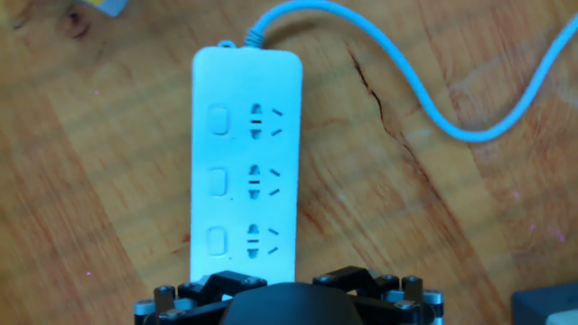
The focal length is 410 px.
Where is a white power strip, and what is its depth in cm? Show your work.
Location: (247, 79)
Opposite edges: (192, 161), (297, 165)
Size in pixels = sqrt((297 - 192)**2 + (165 - 161)**2) = 105 px
Real size ~ 7.2 cm
Distance = focal length * real size / size in pixels = 410 * 7.2 / 105 = 28.1 cm
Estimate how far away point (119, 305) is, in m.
0.32
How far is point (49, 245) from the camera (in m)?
0.31
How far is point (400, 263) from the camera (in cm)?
33.0
